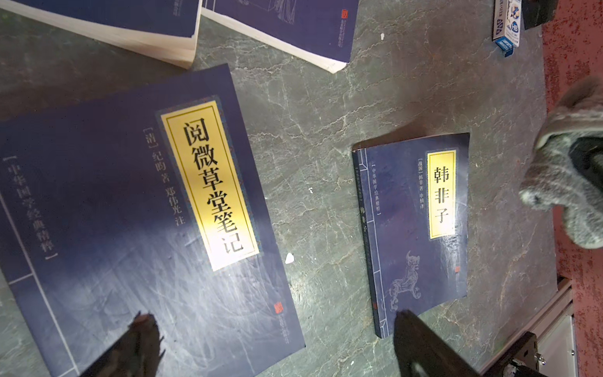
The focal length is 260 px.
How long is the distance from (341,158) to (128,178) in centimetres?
18.5

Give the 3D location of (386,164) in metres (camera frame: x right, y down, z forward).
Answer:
(0.087, -0.024, 0.281)

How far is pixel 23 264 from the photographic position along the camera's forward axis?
0.368ft

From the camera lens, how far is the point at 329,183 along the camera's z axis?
0.829 feet

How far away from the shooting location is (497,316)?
0.440 metres

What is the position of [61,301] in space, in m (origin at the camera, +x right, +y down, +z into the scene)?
(-0.118, 0.052, 0.120)

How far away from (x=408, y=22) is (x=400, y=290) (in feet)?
0.935

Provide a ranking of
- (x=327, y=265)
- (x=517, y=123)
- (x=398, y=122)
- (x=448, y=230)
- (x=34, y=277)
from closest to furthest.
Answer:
(x=34, y=277)
(x=327, y=265)
(x=398, y=122)
(x=448, y=230)
(x=517, y=123)

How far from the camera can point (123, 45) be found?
151mm

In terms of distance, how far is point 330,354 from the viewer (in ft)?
0.844

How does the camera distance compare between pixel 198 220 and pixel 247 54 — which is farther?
pixel 247 54

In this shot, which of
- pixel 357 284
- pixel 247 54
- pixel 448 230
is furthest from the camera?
pixel 448 230

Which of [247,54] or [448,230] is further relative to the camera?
[448,230]

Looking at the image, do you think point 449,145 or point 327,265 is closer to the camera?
point 327,265

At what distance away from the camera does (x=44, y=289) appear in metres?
0.117

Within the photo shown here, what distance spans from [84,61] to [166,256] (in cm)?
12.1

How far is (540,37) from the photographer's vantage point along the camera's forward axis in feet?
1.702

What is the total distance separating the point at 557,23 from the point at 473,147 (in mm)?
391

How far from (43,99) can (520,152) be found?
24.48 inches

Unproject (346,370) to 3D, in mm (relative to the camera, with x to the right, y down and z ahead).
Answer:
(42, 165, 268)

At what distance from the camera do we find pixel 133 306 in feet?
0.451

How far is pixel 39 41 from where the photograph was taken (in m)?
0.132
